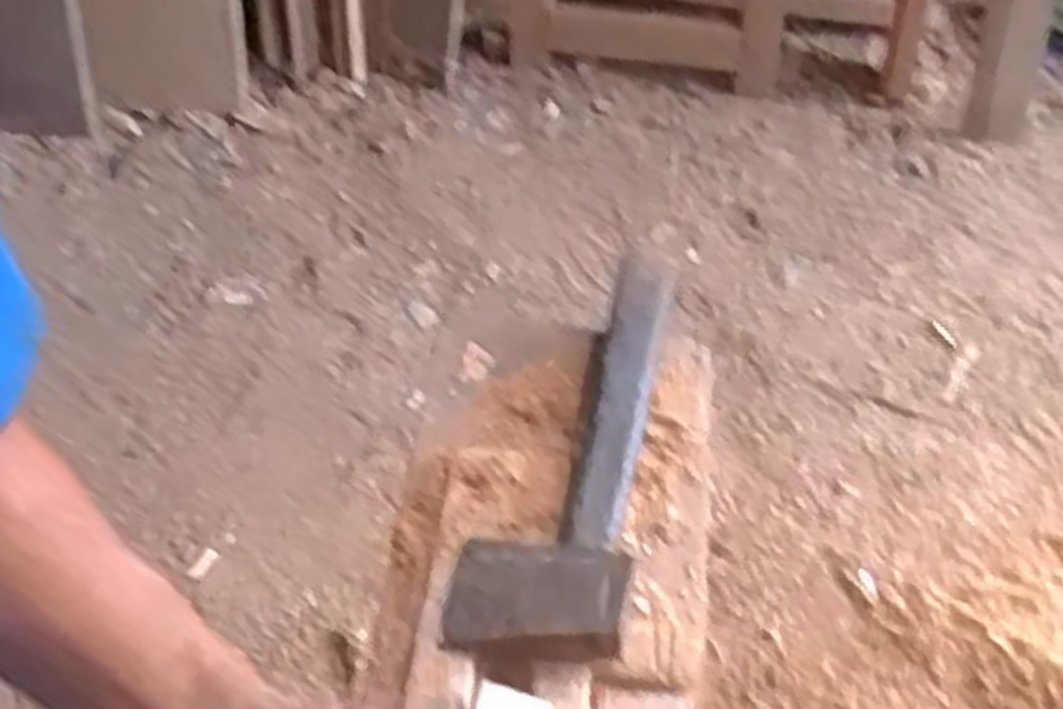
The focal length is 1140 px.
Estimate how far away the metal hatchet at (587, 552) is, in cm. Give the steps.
Edges: (628, 259), (552, 664)
True span ≈ 27.2 cm
Span in the image = √((628 − 552)² + (664 − 259)²) = 412 px
Depth = focal length × true span ÷ span in the image = 1140 × 27.2 ÷ 412 = 75.3 cm
